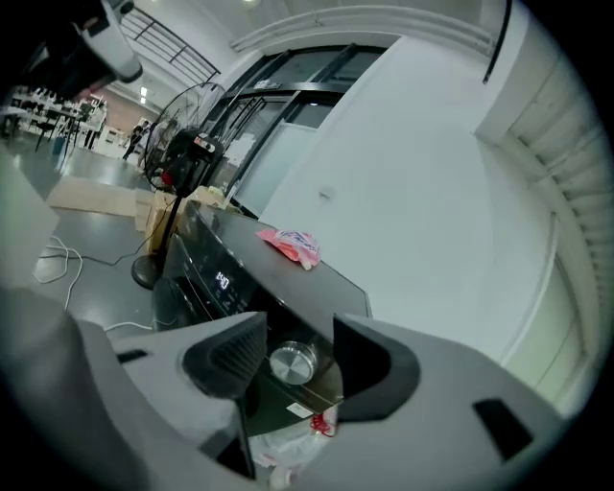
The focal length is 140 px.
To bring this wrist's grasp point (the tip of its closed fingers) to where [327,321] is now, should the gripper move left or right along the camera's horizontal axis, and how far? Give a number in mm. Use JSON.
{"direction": "right", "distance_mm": 51}

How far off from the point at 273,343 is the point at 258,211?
1598mm

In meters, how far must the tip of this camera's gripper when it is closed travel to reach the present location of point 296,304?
0.120

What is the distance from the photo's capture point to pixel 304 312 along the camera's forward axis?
0.689 feet

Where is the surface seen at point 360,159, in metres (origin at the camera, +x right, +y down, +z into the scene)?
(0.427, -0.607, 0.904)

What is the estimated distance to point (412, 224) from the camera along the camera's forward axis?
2.461 ft

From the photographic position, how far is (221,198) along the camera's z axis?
146.3cm

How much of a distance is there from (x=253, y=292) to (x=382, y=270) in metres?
0.823

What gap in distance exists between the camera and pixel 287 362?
0.167 m

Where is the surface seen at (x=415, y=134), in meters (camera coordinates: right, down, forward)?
(0.844, -0.804, 0.737)

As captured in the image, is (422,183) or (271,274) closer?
(271,274)

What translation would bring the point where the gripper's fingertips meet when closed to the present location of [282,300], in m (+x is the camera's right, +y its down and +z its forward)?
(-0.020, 0.030, 0.099)

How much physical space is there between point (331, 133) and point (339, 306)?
126.9cm

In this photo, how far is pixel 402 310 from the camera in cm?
72.7

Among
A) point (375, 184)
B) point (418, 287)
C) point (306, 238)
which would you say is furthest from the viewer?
point (375, 184)

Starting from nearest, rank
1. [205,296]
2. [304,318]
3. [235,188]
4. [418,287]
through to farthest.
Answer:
[304,318]
[205,296]
[418,287]
[235,188]

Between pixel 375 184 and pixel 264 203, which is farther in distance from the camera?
pixel 264 203

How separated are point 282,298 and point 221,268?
0.433ft

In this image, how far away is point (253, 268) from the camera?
25.0cm

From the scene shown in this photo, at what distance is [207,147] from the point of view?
0.718 meters

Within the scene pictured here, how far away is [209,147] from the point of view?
2.372 ft

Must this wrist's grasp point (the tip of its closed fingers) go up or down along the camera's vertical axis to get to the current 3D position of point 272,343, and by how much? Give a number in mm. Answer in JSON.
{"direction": "down", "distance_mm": 97}

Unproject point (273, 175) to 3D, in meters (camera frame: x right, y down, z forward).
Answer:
(-0.311, -0.806, 1.593)

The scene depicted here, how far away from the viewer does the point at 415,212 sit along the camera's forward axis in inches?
29.27

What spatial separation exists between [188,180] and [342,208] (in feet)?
3.505

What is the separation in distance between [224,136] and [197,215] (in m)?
2.802

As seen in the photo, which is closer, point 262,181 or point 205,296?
point 205,296
